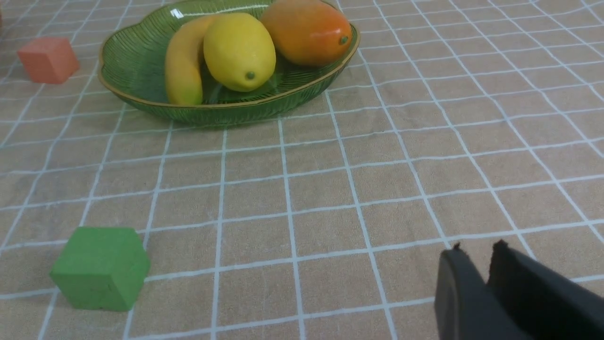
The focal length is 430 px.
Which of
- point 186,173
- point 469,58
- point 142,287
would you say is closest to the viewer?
point 142,287

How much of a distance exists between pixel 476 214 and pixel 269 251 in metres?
0.141

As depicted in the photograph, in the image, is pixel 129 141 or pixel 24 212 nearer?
pixel 24 212

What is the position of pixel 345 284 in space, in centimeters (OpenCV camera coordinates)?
(2.0, 6.3, 25.4)

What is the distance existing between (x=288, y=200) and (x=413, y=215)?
88 mm

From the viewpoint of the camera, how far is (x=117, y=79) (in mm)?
421

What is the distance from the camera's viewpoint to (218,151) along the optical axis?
354 mm

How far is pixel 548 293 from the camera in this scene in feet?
0.284

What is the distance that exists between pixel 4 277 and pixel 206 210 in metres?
0.130

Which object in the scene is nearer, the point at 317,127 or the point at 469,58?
the point at 317,127

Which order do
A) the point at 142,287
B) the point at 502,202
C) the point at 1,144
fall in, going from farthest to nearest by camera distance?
the point at 1,144 > the point at 502,202 > the point at 142,287

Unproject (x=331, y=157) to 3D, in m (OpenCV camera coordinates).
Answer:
(0.016, -0.016, 0.342)

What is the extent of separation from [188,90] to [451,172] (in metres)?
0.218

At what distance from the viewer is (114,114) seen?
404 mm

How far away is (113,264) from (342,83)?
276 millimetres

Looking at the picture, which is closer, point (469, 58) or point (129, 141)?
point (129, 141)

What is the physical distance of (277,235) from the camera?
28.4 centimetres

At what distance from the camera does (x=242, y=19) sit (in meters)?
0.363

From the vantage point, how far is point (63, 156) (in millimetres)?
359

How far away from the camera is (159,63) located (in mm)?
462

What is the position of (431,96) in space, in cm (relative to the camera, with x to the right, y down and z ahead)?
(11.3, -7.6, 40.2)

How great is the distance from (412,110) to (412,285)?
0.186m

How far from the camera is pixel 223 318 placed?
0.793 feet
